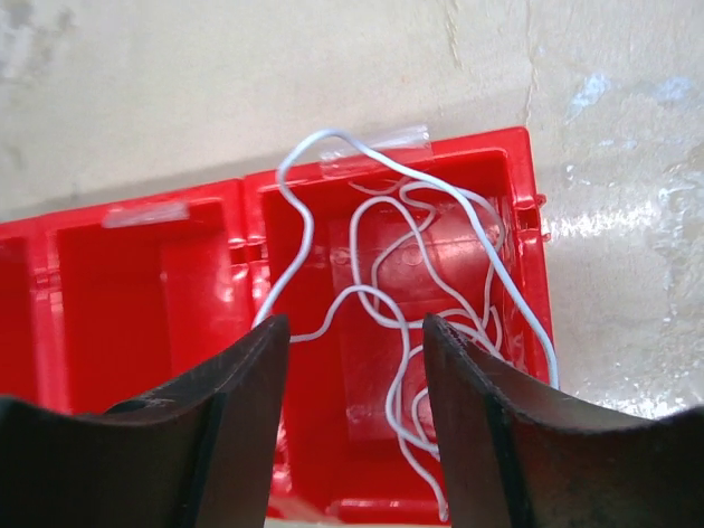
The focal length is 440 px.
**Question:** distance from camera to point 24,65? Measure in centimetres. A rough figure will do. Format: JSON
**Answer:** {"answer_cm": 34}

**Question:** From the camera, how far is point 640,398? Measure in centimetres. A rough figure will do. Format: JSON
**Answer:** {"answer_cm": 22}

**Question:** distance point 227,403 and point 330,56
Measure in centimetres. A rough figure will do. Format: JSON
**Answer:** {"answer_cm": 24}

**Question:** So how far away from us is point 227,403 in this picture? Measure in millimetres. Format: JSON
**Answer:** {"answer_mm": 80}

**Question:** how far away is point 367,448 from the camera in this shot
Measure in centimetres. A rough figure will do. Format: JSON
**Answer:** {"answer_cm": 25}

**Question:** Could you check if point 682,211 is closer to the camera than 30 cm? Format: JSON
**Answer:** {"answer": true}

